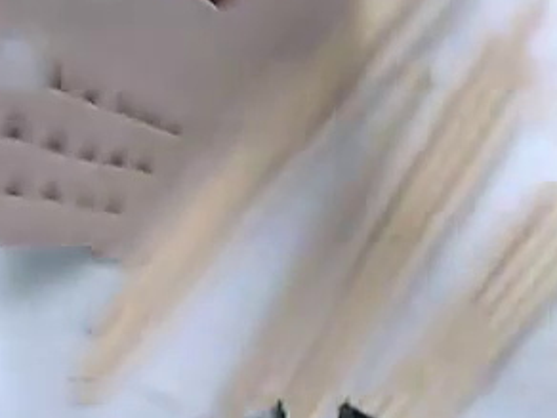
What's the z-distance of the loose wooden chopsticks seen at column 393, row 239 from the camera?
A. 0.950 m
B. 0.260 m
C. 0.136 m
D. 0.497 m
B
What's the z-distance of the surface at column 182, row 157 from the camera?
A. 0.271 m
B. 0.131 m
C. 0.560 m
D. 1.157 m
A
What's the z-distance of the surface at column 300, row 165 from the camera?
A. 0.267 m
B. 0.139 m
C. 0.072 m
A
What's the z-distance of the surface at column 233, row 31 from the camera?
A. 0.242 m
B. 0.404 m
A
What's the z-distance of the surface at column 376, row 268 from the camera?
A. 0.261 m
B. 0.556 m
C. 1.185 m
A
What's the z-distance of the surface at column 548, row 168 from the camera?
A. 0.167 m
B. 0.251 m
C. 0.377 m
B
